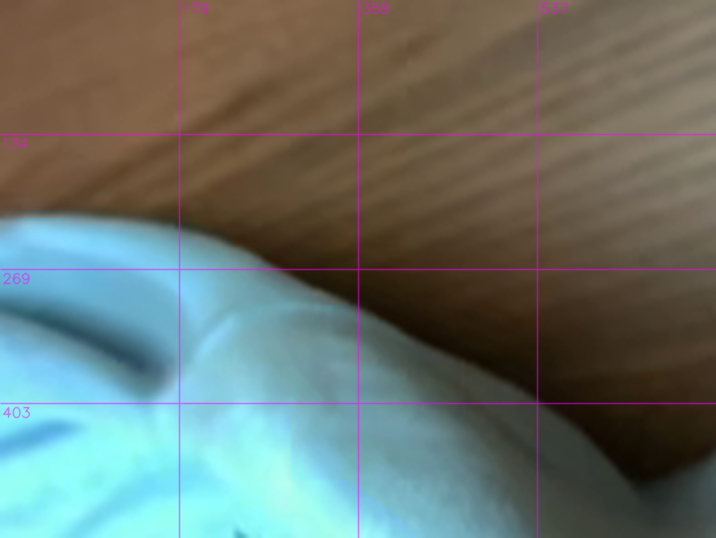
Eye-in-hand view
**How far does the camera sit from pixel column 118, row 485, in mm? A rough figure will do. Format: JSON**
{"value_mm": 468}

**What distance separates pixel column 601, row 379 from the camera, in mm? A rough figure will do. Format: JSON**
{"value_mm": 378}

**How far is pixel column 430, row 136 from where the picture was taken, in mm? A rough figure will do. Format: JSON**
{"value_mm": 405}

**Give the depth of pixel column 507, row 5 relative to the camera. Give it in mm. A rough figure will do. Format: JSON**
{"value_mm": 387}

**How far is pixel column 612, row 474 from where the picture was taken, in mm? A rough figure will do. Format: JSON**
{"value_mm": 369}

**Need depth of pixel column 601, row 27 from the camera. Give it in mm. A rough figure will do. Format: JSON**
{"value_mm": 370}

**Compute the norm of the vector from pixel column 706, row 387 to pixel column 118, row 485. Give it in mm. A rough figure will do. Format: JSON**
{"value_mm": 228}

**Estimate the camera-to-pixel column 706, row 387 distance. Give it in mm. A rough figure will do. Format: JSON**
{"value_mm": 359}

